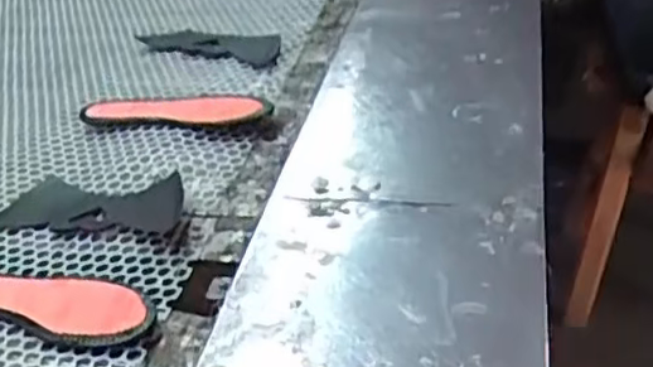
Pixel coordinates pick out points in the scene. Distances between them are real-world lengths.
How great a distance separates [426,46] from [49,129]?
0.471 meters

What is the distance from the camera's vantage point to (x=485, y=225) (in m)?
0.654

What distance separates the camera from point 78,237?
72.3 cm

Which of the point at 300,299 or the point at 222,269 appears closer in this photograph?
the point at 300,299

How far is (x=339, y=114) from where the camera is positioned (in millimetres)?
826

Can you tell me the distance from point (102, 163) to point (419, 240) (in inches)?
15.12

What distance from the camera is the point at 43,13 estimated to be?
1.319 m

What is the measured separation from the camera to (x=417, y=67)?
931 mm

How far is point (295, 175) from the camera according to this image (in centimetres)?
72.9

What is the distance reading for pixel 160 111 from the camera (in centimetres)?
90.9

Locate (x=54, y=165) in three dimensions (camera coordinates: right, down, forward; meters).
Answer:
(-0.303, -0.020, 0.850)

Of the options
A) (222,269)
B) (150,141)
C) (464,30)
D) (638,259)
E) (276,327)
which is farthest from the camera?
(638,259)

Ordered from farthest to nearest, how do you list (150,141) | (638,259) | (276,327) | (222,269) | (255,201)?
(638,259), (150,141), (255,201), (222,269), (276,327)

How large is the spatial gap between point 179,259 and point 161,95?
0.343m

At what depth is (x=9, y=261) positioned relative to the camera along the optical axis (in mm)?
708

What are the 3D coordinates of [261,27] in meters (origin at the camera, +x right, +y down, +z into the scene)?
(-0.094, -0.223, 1.119)

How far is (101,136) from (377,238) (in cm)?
39.5

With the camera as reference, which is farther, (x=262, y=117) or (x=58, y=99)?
(x=58, y=99)

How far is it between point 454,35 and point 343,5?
0.249m

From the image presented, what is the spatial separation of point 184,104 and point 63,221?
0.762 feet

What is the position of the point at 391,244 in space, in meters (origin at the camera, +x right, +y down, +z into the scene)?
(0.052, 0.050, 0.636)

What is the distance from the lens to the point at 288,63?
3.301 ft

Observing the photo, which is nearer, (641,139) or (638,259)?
(641,139)
